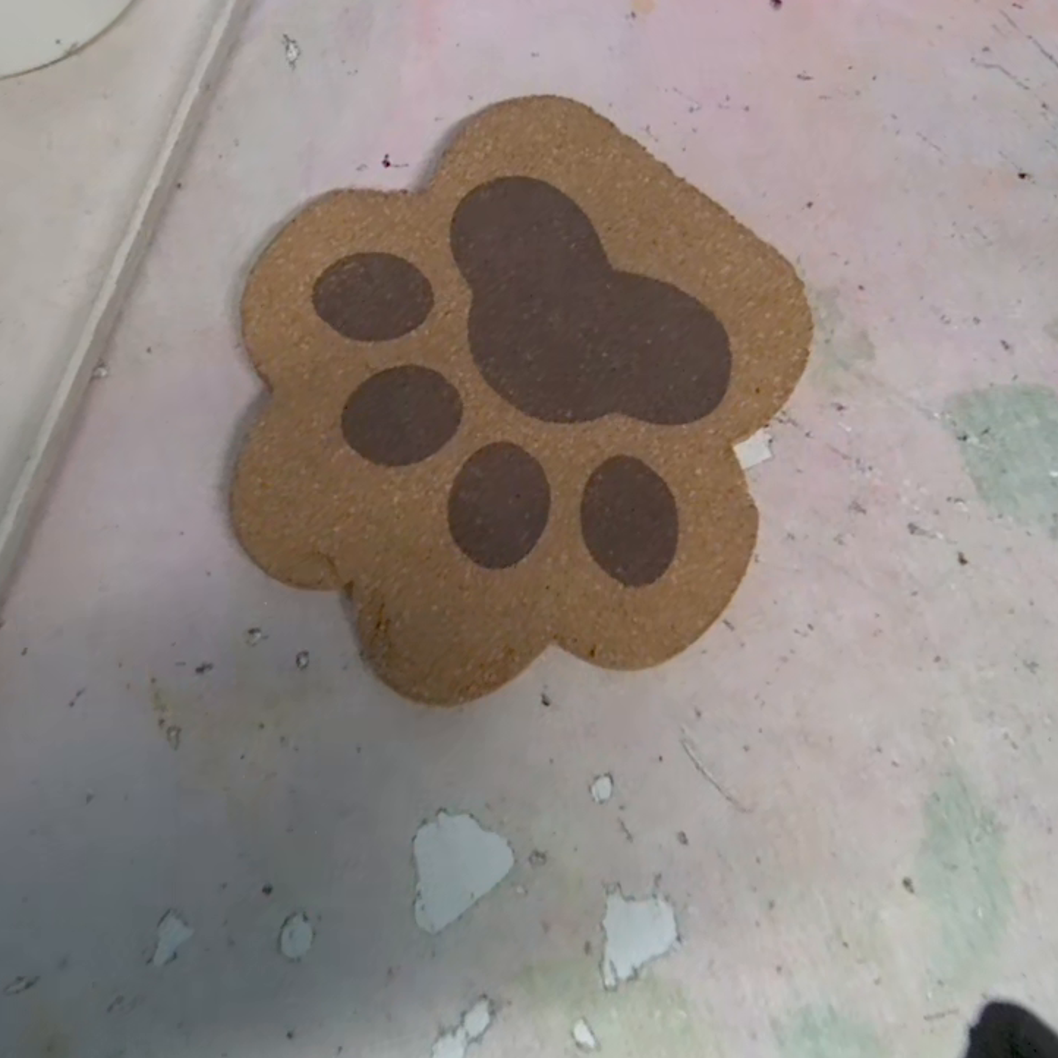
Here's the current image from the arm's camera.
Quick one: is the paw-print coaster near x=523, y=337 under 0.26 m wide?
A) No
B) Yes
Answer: B)
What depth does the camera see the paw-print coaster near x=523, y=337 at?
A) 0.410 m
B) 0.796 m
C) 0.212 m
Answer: C)
